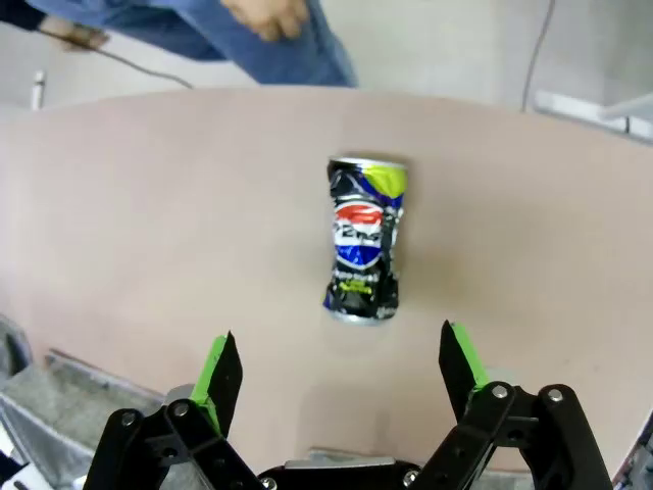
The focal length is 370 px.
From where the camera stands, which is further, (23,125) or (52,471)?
(52,471)

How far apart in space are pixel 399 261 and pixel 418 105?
11.0 centimetres

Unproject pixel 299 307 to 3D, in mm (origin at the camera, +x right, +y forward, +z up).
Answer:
(-21, 288, -43)

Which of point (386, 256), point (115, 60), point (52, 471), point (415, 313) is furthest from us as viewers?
point (115, 60)

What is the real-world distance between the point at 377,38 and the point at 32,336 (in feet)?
3.581

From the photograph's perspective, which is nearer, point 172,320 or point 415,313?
point 415,313

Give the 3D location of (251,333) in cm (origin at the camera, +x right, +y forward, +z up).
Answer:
(-6.3, 30.5, -6.8)

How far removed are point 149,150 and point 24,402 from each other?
1.044 feet

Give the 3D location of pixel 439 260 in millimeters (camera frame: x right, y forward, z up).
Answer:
(79, 253, -6)

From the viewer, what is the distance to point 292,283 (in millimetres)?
285

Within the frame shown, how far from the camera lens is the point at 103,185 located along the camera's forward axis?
0.315 metres

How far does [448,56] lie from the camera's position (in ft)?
3.026

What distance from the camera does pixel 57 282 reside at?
365mm

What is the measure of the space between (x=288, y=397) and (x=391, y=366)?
9.8cm

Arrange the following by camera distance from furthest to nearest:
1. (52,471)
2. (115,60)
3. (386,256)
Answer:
1. (115,60)
2. (52,471)
3. (386,256)

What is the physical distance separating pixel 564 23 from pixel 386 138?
1.057m

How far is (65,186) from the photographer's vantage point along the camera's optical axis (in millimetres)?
331

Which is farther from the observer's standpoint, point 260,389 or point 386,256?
point 260,389

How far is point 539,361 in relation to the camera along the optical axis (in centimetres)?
24.8

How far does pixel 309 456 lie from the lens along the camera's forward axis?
0.320 meters

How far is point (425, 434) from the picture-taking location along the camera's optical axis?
0.937ft

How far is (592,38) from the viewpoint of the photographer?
778mm

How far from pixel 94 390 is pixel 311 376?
272mm
